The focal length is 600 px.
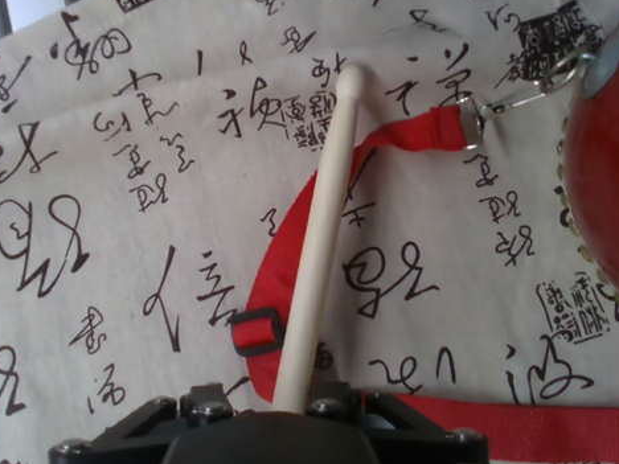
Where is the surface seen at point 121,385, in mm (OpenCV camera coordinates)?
(-87, 71, 274)

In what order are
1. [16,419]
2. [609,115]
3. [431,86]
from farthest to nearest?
[431,86] → [16,419] → [609,115]

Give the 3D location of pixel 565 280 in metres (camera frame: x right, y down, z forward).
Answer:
(0.123, 0.023, 0.294)

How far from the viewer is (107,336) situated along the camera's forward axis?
278 millimetres

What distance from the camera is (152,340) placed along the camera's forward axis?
279mm

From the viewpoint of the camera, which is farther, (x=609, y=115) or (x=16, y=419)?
(x=16, y=419)

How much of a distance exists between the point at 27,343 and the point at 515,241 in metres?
0.238

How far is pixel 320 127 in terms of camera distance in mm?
303

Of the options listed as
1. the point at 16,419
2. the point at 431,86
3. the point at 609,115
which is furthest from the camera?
the point at 431,86

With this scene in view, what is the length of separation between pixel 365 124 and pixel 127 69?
0.127m

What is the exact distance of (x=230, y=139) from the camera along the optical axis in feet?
0.974

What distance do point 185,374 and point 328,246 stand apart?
0.091 metres

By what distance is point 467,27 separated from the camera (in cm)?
29.6

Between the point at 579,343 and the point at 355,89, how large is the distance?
6.28 inches

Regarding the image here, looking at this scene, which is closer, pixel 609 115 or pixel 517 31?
pixel 609 115

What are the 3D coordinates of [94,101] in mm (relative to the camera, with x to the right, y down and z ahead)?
(-111, -68, 303)

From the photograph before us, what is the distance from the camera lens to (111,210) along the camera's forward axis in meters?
0.291

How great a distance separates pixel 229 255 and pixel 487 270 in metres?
0.125

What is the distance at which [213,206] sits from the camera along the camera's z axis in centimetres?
29.4

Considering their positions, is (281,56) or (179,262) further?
(281,56)

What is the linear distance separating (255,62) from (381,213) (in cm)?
10.3

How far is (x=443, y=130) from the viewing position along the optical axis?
292 mm

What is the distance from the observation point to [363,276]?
291 mm
